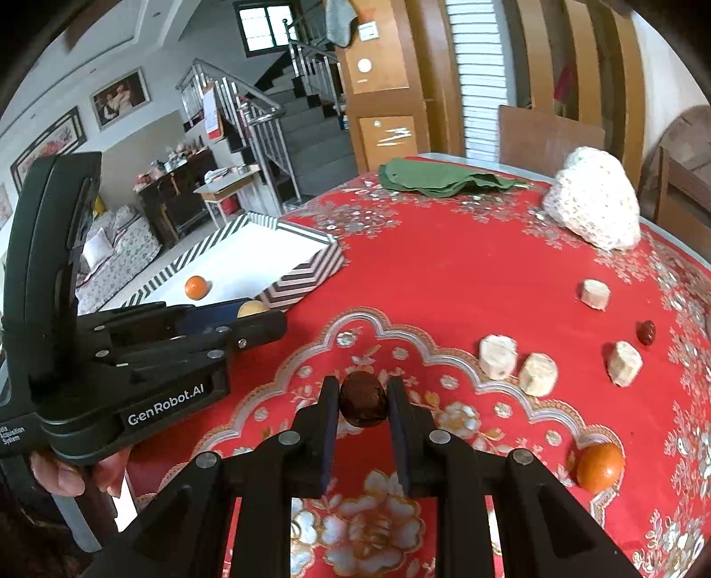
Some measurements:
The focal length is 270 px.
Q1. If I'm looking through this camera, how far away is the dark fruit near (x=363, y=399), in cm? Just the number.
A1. 10.9

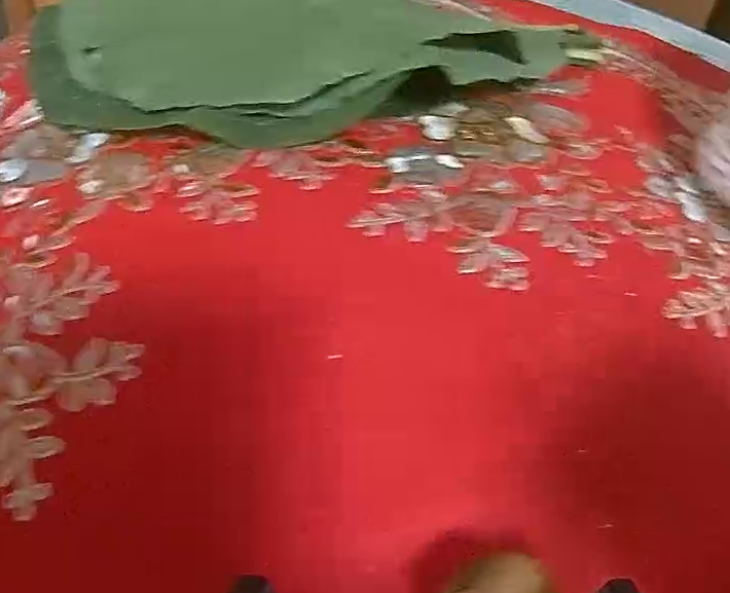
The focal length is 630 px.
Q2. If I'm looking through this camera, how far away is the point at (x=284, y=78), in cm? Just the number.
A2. 23.2

